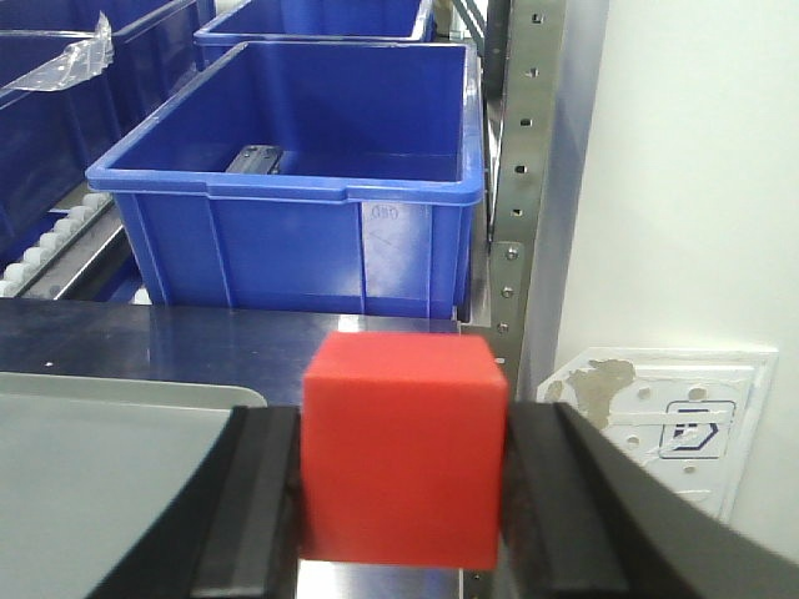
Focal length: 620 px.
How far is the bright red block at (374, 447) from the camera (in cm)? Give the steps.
Physical size ~ 3.4 cm
Endpoints: (299, 444), (504, 453)
Size in pixels = sqrt((504 - 299)**2 + (453 - 444)**2) = 205 px
Depth = focal length * physical size / size in pixels = 620 * 3.4 / 205 = 10.3 cm
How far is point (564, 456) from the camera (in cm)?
9.9
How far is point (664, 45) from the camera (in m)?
0.657
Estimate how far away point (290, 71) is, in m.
0.901
